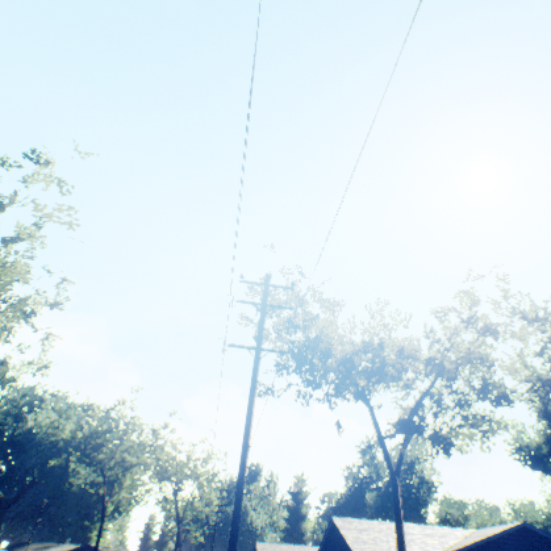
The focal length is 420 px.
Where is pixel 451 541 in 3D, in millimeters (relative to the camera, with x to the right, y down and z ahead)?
(11493, 16833, 27748)

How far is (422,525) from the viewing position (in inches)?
1192

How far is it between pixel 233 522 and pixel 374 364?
55.7 feet

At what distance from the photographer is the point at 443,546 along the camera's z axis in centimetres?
2669

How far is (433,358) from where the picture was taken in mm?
22386

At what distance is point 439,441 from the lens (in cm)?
1928

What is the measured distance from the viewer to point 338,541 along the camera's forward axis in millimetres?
29821

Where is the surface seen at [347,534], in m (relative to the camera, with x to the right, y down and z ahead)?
(4.66, 15.70, 27.06)

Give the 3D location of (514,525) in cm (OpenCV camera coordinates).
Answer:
(1466, 1497, 2583)

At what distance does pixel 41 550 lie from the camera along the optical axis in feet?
279

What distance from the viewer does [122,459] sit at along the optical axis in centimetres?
5868

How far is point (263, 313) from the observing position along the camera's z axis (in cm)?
1528

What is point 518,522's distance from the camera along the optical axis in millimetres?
25953
